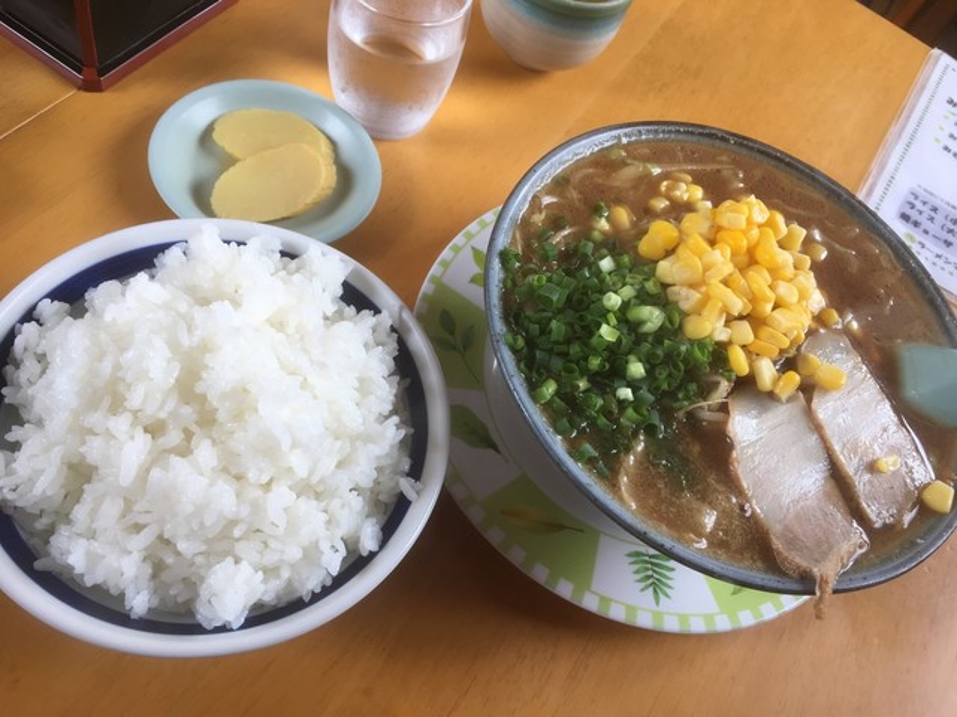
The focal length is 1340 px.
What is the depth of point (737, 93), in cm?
69.9
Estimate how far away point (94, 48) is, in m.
0.565
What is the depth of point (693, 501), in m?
0.503
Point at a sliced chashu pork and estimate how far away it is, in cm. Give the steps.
Pixel: (791, 486)
Edge pixels: (746, 387), (833, 584)
Span in the image = √((833 - 746)² + (584 - 387)²) = 215 px
True span ≈ 8.2 cm
Distance from the camera = focal length · true span / span in the image = 1340 · 8.2 / 215 = 51.1 cm
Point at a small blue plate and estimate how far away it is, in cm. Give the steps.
Pixel: (208, 160)
Edge pixels: (151, 136), (382, 175)
Span in the image = √((382 - 151)² + (175 - 136)²) = 234 px
True span ≈ 9.9 cm
Distance from the camera = focal length · true span / span in the image = 1340 · 9.9 / 234 = 56.7 cm
